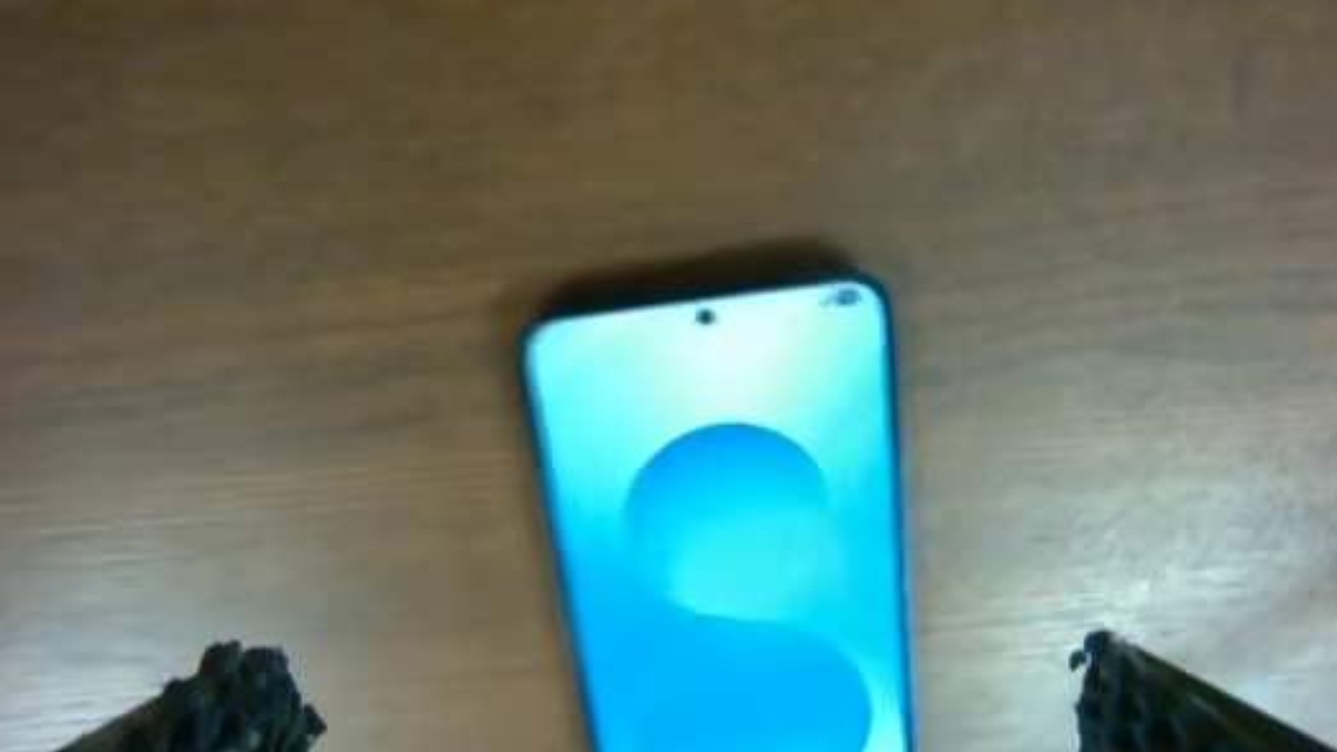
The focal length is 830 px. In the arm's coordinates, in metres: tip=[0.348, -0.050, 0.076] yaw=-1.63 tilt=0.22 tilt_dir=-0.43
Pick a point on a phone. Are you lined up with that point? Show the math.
Phone: at (714, 395)
Where the gripper would land: (661, 460)
Gap right in the picture ≈ 0.011 m
Gap up in the picture ≈ 0.014 m
Picture right, in the arm's axes = (cos(yaw), sin(yaw)) = (cos(-1.63), sin(-1.63)) = (-0.059, -0.998)
Picture up, in the arm's axes = (-sin(yaw), cos(yaw)) = (0.998, -0.059)
Move = gap right × picture right + gap up × picture up = 0.011 × (-0.059, -0.998) + 0.014 × (0.998, -0.059) = (0.013, -0.012) m
Goal = tip + move = (0.348, -0.050) + (0.013, -0.012) = (0.361, -0.062) m
Length of the move = √(0.013² + (-0.012)²) = 0.018 m
Lined up (within 0.02 m)? 0.018 < 0.02, so yes
